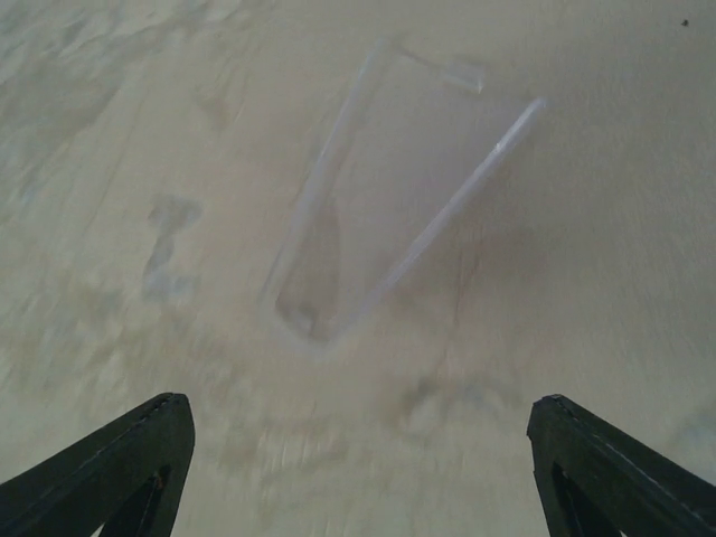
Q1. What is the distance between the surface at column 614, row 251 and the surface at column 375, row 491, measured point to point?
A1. 128 millimeters.

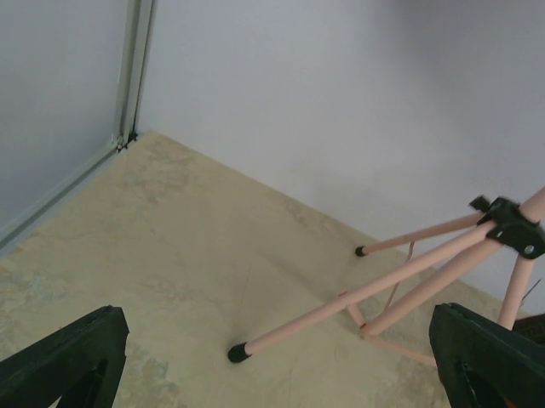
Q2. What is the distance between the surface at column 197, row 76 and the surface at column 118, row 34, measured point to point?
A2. 125 millimeters.

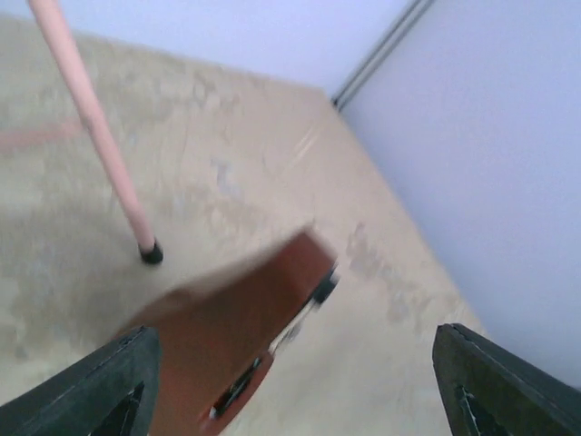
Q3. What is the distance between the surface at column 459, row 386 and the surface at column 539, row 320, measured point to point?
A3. 672 millimeters.

